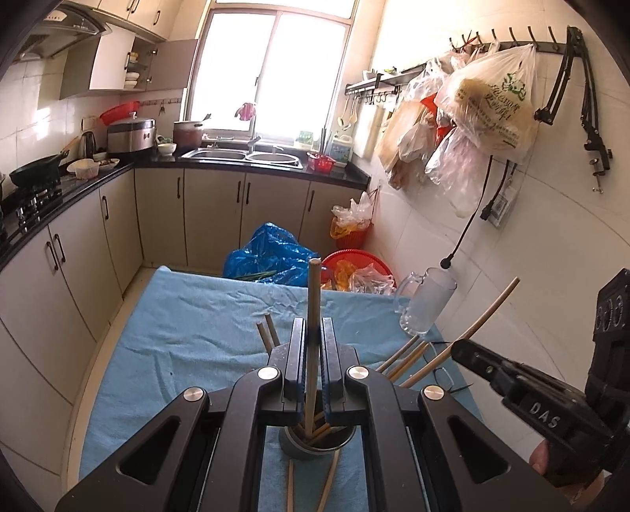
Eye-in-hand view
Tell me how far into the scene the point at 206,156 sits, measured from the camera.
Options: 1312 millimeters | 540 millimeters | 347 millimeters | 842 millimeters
1312 millimeters
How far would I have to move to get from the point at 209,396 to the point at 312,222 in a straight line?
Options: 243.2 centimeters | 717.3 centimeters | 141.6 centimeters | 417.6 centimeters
141.6 centimeters
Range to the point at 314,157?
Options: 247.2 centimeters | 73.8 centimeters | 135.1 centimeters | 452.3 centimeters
135.1 centimeters
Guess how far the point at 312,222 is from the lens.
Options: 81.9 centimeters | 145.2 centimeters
145.2 centimeters
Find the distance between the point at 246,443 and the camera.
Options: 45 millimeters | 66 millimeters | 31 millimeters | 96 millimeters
45 millimeters
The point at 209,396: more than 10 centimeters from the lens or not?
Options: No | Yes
No
